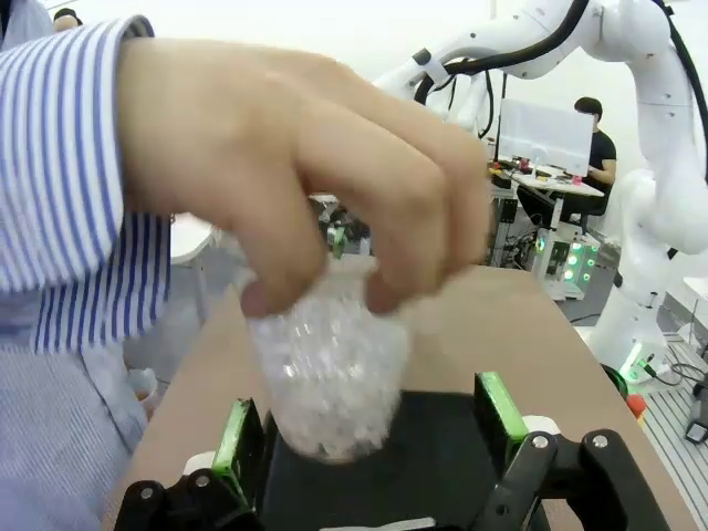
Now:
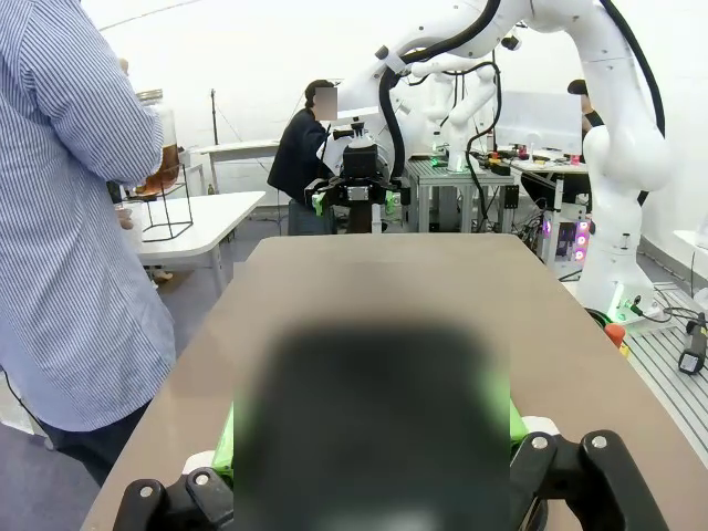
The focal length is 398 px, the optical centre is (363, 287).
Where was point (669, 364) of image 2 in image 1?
[675, 428]
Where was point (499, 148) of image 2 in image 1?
[500, 158]
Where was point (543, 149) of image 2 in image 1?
[547, 166]
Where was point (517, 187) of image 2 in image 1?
[515, 202]
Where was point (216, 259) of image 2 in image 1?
[197, 260]
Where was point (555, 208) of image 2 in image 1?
[551, 227]
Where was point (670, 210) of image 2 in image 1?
hidden
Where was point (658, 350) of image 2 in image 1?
[665, 411]
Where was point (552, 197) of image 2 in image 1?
[549, 215]
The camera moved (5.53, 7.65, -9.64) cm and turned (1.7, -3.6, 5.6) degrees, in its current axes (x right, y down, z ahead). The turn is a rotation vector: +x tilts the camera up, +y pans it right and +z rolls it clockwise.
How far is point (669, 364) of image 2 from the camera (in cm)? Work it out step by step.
In image 1: (675, 428)
Lens distortion: too large to triangulate
Depth by eye ≈ 58.9 cm
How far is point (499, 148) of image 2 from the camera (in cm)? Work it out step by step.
In image 1: (500, 158)
Lens distortion: too large to triangulate
Depth by eye ≈ 268.6 cm
